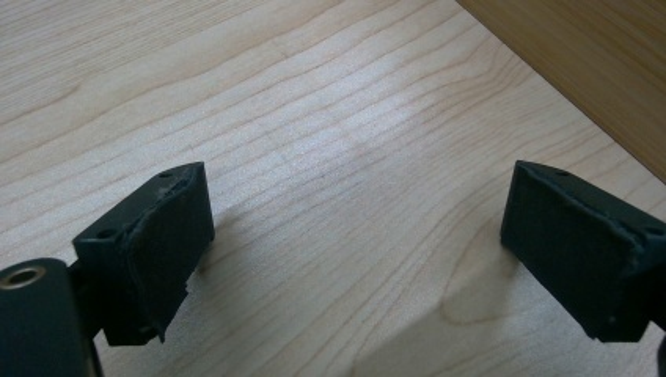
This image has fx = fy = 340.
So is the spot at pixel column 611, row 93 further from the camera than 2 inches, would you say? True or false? true
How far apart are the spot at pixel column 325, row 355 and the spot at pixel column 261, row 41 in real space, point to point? approximately 4.3 inches
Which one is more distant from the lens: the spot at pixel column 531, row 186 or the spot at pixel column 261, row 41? the spot at pixel column 261, row 41
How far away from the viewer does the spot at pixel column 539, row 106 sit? approximately 4.6 inches
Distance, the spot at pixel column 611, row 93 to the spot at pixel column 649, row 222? approximately 2.5 inches
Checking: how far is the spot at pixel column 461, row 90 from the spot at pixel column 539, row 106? approximately 1.1 inches
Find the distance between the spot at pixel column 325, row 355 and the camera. approximately 3.4 inches
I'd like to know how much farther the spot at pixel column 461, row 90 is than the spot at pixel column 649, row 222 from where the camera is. approximately 2.3 inches
